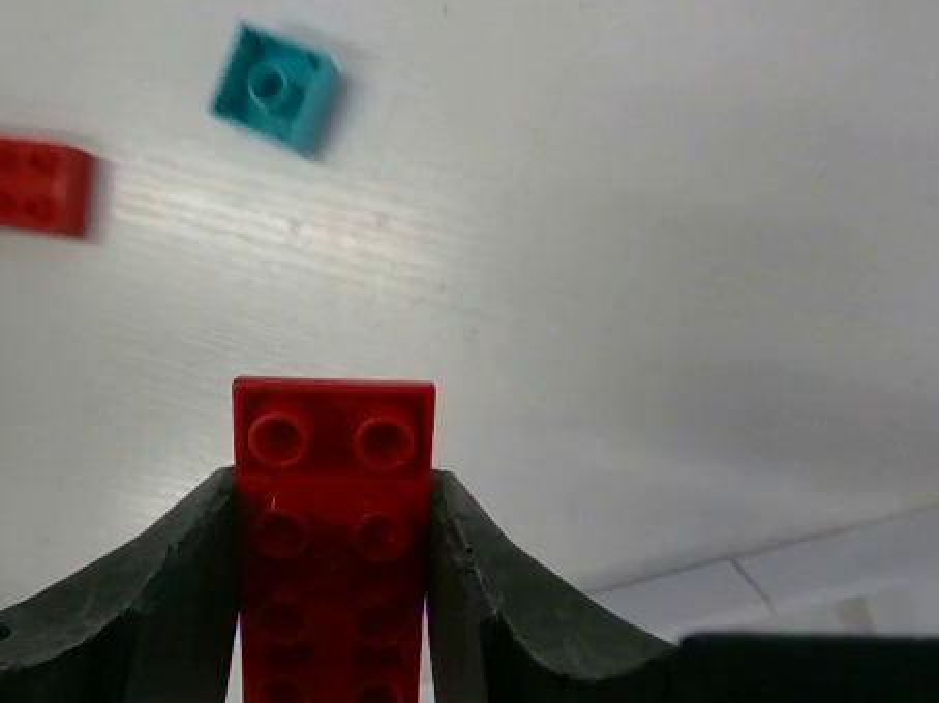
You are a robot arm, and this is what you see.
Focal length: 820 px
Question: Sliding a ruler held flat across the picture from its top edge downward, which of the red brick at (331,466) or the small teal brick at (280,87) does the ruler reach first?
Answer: the small teal brick

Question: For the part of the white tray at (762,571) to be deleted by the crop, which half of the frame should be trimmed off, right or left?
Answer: right

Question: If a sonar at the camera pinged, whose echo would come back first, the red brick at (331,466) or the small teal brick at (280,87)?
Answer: the red brick

